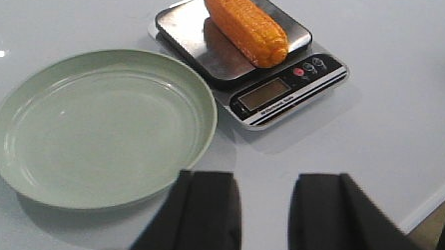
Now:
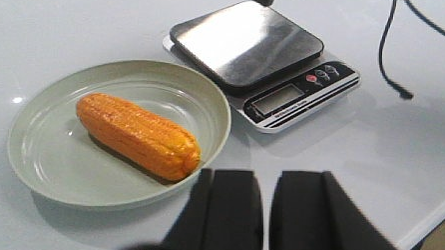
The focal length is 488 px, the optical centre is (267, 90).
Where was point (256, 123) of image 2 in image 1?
[242, 120]
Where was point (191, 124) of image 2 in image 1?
[176, 121]
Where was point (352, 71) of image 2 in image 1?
[340, 65]
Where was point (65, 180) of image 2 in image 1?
[49, 178]
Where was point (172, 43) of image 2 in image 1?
[157, 30]
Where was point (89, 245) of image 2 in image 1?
[74, 246]
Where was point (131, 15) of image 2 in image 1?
out of view
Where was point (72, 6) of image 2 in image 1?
out of view
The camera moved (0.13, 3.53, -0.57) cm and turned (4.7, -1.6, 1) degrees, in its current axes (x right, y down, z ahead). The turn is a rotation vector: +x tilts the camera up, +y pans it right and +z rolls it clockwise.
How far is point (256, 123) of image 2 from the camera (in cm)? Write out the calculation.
Same point in image 1: (242, 120)
Lens distortion: small
Without the rotation = (242, 120) rotated by (-4.7, 1.6, -1) degrees = (256, 161)
Disparity in y = 161 − 123 = 38 px
Pixels from centre = 161 − 90 = 71 px
Depth = (focal length × move down − pixels from centre × move ahead) / disparity = (488 × 3.53 − 71 × (-0.57)) / 38 = (1722.64 − (-40.47)) / 38 = 1763.11 / 38 = 46.4 cm
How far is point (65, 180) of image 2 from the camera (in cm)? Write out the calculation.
Same point in image 1: (49, 178)
Lens distortion: small
Without the rotation = (49, 178) rotated by (-4.7, 1.6, -1) degrees = (63, 222)
Disparity in y = 222 − 180 = 42 px
Pixels from centre = 222 − 90 = 132 px
Depth = (focal length × move down − pixels from centre × move ahead) / disparity = (488 × 3.53 − 132 × (-0.57)) / 42 = (1722.64 − (-75.24)) / 42 = 1797.88 / 42 = 42.8 cm
